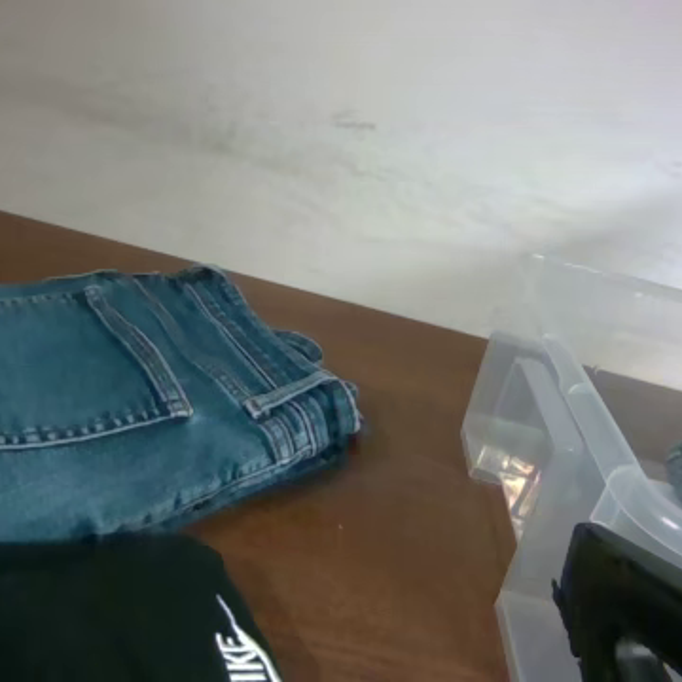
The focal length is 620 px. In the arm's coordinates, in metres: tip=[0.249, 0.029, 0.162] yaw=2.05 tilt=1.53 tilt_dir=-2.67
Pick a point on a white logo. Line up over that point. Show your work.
White logo: pixel (241, 643)
Going straight down, the gripper lands: below the image
Offset right in the image ≈ 0.019 m
Offset up in the image ≈ 0.087 m
Image right, in the arm's axes = (cos(yaw), sin(yaw)) = (cos(2.05), sin(2.05)) = (-0.461, 0.887)
Image up, in the arm's axes = (-sin(yaw), cos(yaw)) = (-0.887, -0.461)
Move = offset right × image right + offset up × image up = 0.019 × (-0.461, 0.887) + 0.087 × (-0.887, -0.461) = (-0.086, -0.023) m
Goal = tip + move = (0.249, 0.029) + (-0.086, -0.023) = (0.163, 0.006) m
Length of the move = √((-0.086)² + (-0.023)²) = 0.089 m
Lined up before moving (within 0.02 m)? 0.089 ≥ 0.02, so no
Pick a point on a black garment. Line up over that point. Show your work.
Black garment: pixel (103, 609)
Going straight down, the gripper lands: below the image
Offset right in the image ≈ -0.037 m
Offset up in the image ≈ 0.094 m
Image right, in the arm's axes = (cos(yaw), sin(yaw)) = (cos(2.05), sin(2.05)) = (-0.461, 0.887)
Image up, in the arm's axes = (-sin(yaw), cos(yaw)) = (-0.887, -0.461)
Move = offset right × image right + offset up × image up = -0.037 × (-0.461, 0.887) + 0.094 × (-0.887, -0.461) = (-0.066, -0.076) m
Goal = tip + move = (0.249, 0.029) + (-0.066, -0.076) = (0.183, -0.047) m
Length of the move = √((-0.066)² + (-0.076)²) = 0.101 m
Lined up before moving (within 0.02 m)? 0.101 ≥ 0.02, so no
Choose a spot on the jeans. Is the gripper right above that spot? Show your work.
Jeans: pixel (65, 408)
Going straight down, the gripper lands: below the image
Offset right in the image ≈ -0.080 m
Offset up in the image ≈ 0.188 m
Image right, in the arm's axes = (cos(yaw), sin(yaw)) = (cos(2.05), sin(2.05)) = (-0.461, 0.887)
Image up, in the arm's axes = (-sin(yaw), cos(yaw)) = (-0.887, -0.461)
Move = offset right × image right + offset up × image up = -0.080 × (-0.461, 0.887) + 0.188 × (-0.887, -0.461) = (-0.130, -0.158) m
Goal = tip + move = (0.249, 0.029) + (-0.130, -0.158) = (0.119, -0.129) m
Length of the move = √((-0.130)² + (-0.158)²) = 0.205 m
Lined up (within 0.02 m)? 0.205 ≥ 0.02, so no
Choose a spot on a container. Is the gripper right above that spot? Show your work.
Container: pixel (624, 340)
Going straight down, the gripper lands: below the image
Offset right in the image ≈ 0.284 m
Offset up in the image ≈ 0.331 m
Image right, in the arm's axes = (cos(yaw), sin(yaw)) = (cos(2.05), sin(2.05)) = (-0.461, 0.887)
Image up, in the arm's axes = (-sin(yaw), cos(yaw)) = (-0.887, -0.461)
Move = offset right × image right + offset up × image up = 0.284 × (-0.461, 0.887) + 0.331 × (-0.887, -0.461) = (-0.425, 0.099) m
Goal = tip + move = (0.249, 0.029) + (-0.425, 0.099) = (-0.176, 0.128) m
Length of the move = √((-0.425)² + 0.099²) = 0.436 m
Lined up (within 0.02 m)? 0.436 ≥ 0.02, so no
